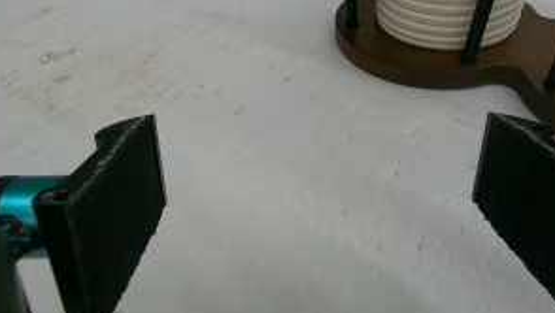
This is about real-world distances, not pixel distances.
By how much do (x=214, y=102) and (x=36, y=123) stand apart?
0.294 ft

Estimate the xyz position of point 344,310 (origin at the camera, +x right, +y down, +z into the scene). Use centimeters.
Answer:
(2.1, 4.7, 12.4)

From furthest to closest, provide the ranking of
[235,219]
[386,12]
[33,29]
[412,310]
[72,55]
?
[33,29]
[72,55]
[386,12]
[235,219]
[412,310]

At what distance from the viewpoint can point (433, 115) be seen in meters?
0.178

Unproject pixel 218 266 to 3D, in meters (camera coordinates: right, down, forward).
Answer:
(-0.020, 0.038, 0.139)

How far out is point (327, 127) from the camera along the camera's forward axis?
182 millimetres

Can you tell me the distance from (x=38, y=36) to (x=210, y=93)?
5.88 inches

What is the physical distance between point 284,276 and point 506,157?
0.249 feet

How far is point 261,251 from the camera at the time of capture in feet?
0.465

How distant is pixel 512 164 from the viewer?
9.3 cm

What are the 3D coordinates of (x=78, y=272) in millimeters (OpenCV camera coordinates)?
(-34, 20, 70)

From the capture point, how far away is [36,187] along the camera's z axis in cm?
8.1

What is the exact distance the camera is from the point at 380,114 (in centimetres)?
18.4

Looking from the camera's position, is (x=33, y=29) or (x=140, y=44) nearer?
(x=140, y=44)

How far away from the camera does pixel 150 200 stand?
3.96 inches

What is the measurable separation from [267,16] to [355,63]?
0.080 meters

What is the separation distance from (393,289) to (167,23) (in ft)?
0.723

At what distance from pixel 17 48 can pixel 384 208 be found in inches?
9.97

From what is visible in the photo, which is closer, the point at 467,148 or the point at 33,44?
the point at 467,148

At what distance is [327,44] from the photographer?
0.229 metres

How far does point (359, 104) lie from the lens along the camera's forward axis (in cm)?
19.0

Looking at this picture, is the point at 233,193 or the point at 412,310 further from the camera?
the point at 233,193

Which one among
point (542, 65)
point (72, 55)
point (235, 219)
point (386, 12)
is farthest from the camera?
point (72, 55)
